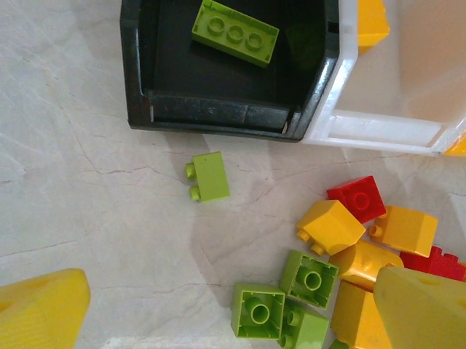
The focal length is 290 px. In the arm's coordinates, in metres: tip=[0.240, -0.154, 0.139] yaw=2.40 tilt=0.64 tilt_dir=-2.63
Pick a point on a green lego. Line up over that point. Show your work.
Green lego: pixel (222, 28)
Spot straight below the gripper: (192, 247)
Gap right in the picture ≈ 0.019 m
Gap up in the picture ≈ 0.166 m
Picture right, in the arm's axes = (cos(yaw), sin(yaw)) = (cos(2.40), sin(2.40)) = (-0.737, 0.675)
Picture up, in the arm's axes = (-sin(yaw), cos(yaw)) = (-0.675, -0.737)
Move = gap right × picture right + gap up × picture up = 0.019 × (-0.737, 0.675) + 0.166 × (-0.675, -0.737) = (-0.126, -0.110) m
Goal = tip + move = (0.240, -0.154) + (-0.126, -0.110) = (0.114, -0.264) m
Distance to move = √((-0.126)² + (-0.110)²) = 0.167 m
Lined up before moving (within 0.02 m)? 0.167 ≥ 0.02, so no
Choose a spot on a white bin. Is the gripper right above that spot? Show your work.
White bin: pixel (402, 102)
Spot straight below the gripper: (192, 247)
Gap right in the picture ≈ 0.184 m
Gap up in the picture ≈ 0.123 m
Picture right, in the arm's axes = (cos(yaw), sin(yaw)) = (cos(2.40), sin(2.40)) = (-0.737, 0.675)
Picture up, in the arm's axes = (-sin(yaw), cos(yaw)) = (-0.675, -0.737)
Move = gap right × picture right + gap up × picture up = 0.184 × (-0.737, 0.675) + 0.123 × (-0.675, -0.737) = (-0.219, 0.034) m
Goal = tip + move = (0.240, -0.154) + (-0.219, 0.034) = (0.021, -0.120) m
Distance to move = √((-0.219)² + 0.034²) = 0.222 m
Lined up (within 0.02 m)? 0.222 ≥ 0.02, so no
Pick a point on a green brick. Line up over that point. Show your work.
Green brick: pixel (308, 279)
Spot straight below the gripper: (192, 247)
Gap right in the picture ≈ 0.084 m
Gap up in the picture ≈ -0.025 m
Picture right, in the arm's axes = (cos(yaw), sin(yaw)) = (cos(2.40), sin(2.40)) = (-0.737, 0.675)
Picture up, in the arm's axes = (-sin(yaw), cos(yaw)) = (-0.675, -0.737)
Move = gap right × picture right + gap up × picture up = 0.084 × (-0.737, 0.675) + (-0.025) × (-0.675, -0.737) = (-0.045, 0.075) m
Goal = tip + move = (0.240, -0.154) + (-0.045, 0.075) = (0.195, -0.079) m
Distance to move = √((-0.045)² + 0.075²) = 0.087 m
Lined up before moving (within 0.02 m)? 0.087 ≥ 0.02, so no
